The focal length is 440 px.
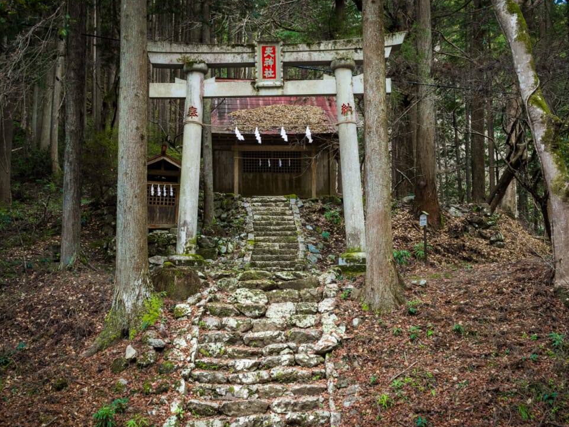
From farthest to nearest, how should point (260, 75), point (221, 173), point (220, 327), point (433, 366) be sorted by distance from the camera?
point (221, 173) → point (260, 75) → point (220, 327) → point (433, 366)

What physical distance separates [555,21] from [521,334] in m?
13.6

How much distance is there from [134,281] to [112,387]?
1821mm

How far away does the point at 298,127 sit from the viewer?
640 inches

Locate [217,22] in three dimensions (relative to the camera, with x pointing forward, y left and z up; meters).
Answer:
(14.88, 2.27, 6.45)

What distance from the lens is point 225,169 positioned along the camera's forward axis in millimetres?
17922

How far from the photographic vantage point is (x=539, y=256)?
7856mm

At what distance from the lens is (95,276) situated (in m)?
9.00

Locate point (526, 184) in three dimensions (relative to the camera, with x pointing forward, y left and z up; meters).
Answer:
(11.27, -6.07, 0.72)

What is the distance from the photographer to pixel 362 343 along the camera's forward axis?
653 centimetres

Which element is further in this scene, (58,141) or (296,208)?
(58,141)

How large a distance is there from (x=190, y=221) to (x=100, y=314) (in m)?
2.85

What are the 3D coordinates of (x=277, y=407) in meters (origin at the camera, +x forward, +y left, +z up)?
(5.73, 0.09, -2.56)

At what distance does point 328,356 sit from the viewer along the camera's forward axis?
6.48 meters

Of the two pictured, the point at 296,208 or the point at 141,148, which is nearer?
the point at 141,148

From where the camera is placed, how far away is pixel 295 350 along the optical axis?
677 cm

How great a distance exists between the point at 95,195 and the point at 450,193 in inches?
722

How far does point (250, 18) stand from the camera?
11.1 m

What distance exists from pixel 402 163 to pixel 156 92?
9.20 m

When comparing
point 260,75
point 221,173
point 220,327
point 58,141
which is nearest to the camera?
point 220,327

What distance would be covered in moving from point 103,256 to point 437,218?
30.1 ft

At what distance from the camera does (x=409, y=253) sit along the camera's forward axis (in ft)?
37.6

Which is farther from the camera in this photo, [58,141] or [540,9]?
[58,141]
